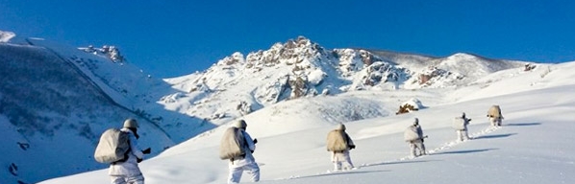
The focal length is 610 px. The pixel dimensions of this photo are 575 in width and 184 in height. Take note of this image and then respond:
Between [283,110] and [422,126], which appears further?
[283,110]

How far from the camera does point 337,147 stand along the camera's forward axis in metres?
17.0

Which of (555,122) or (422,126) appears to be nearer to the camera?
(555,122)

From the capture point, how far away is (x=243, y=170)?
12485 mm

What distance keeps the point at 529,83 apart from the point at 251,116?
3504 cm

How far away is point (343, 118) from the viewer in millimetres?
71707

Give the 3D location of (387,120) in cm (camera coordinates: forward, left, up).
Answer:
(4573, -755, -213)

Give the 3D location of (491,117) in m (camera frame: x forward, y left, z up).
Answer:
(30.35, -10.20, -1.27)

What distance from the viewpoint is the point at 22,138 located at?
262 ft

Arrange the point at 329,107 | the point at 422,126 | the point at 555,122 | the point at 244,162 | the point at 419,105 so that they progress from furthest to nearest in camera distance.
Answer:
the point at 329,107 → the point at 419,105 → the point at 422,126 → the point at 555,122 → the point at 244,162

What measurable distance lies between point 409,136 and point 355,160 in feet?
11.6

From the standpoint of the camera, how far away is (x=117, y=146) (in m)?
10.3

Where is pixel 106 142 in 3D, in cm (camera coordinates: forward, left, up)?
(1045, 310, -86)

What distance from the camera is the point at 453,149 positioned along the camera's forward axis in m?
20.5

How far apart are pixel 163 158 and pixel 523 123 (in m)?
19.2

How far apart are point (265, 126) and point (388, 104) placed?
60.1 ft

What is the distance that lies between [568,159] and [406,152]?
9.29m

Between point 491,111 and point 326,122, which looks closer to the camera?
point 491,111

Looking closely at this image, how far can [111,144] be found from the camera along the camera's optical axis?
10350 mm

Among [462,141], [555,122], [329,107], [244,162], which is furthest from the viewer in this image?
[329,107]

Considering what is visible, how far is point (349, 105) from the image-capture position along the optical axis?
76.0 metres

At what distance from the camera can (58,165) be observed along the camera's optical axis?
80.1 meters

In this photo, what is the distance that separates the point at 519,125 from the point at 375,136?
988cm
